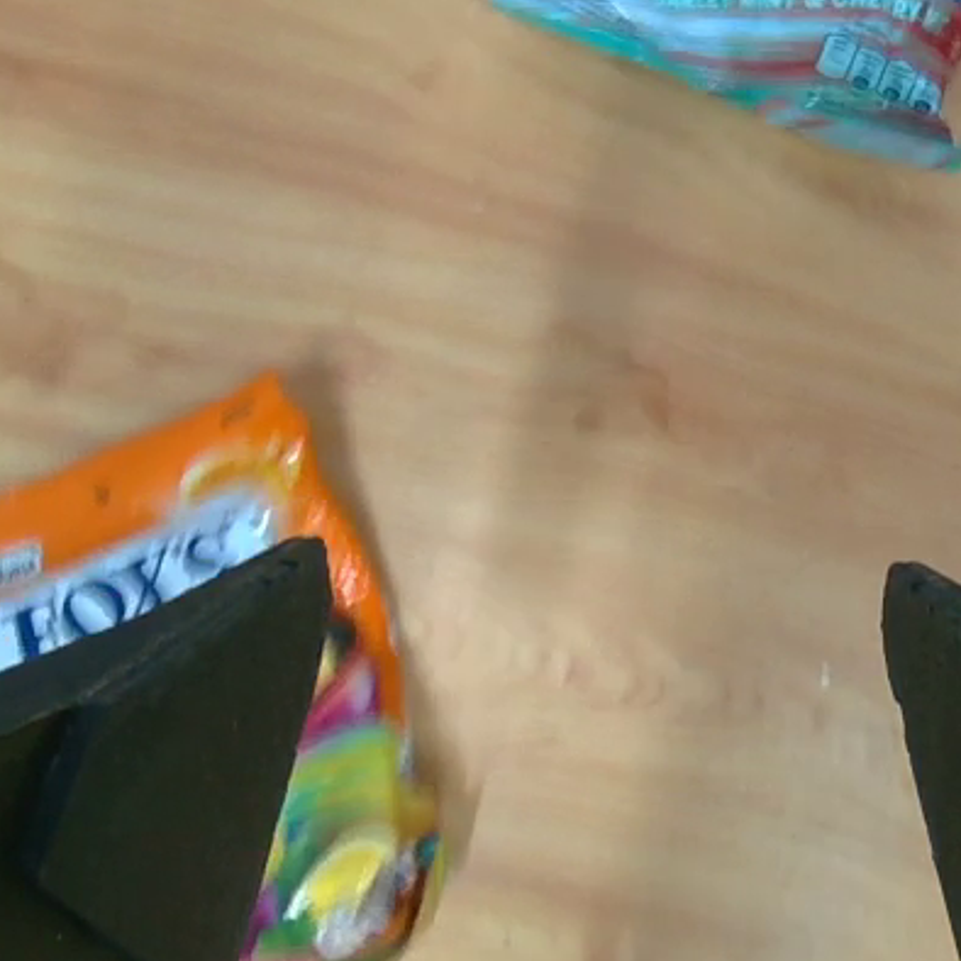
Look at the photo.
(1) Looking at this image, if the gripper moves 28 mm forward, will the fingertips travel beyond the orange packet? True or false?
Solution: False
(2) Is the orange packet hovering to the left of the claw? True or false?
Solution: True
